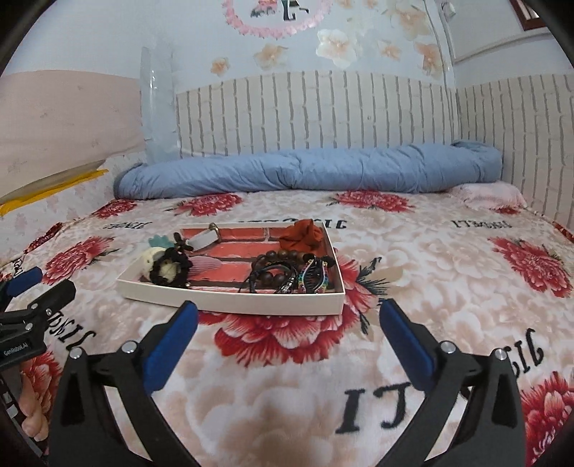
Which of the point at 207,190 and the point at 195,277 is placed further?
the point at 207,190

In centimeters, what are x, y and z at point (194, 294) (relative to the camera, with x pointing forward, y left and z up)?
(24.8, 11.4, -7.2)

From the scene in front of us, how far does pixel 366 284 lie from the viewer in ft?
1.01

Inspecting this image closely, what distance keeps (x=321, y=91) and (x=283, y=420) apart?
1340 mm

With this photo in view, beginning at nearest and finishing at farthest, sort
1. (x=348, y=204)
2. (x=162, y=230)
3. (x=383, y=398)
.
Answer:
(x=383, y=398) → (x=162, y=230) → (x=348, y=204)

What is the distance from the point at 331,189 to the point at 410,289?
1.995 ft

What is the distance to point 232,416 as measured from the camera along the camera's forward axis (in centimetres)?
13.7

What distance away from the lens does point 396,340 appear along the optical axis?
8.4 centimetres

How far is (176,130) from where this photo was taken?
3.910 ft

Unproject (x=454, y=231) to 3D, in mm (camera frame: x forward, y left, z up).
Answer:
(434, -413, 9)

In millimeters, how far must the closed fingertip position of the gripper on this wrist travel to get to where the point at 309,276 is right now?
160

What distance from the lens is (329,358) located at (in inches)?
7.82

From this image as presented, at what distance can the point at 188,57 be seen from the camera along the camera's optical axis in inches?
38.60

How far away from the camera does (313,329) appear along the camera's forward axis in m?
0.24

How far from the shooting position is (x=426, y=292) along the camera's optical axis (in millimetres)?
265

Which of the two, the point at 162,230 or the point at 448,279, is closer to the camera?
the point at 448,279

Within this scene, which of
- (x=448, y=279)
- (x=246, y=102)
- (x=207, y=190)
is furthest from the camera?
(x=246, y=102)

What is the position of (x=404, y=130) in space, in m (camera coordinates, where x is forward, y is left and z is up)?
(1.070, -0.694, 0.625)

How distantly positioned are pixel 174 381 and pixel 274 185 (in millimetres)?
777

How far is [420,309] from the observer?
24.0cm

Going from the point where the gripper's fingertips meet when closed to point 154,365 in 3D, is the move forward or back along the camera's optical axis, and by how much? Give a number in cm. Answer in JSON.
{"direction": "back", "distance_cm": 6.9}

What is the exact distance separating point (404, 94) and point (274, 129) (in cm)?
82.4

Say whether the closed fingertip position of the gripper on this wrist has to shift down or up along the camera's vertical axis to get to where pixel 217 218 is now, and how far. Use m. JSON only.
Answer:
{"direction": "up", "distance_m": 0.085}

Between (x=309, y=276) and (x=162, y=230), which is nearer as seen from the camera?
(x=309, y=276)

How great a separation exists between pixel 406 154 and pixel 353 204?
42.6 centimetres

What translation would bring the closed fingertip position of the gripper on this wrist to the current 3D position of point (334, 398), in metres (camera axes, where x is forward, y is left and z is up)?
(0.025, -0.040, -0.108)

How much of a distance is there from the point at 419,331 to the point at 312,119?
1258 millimetres
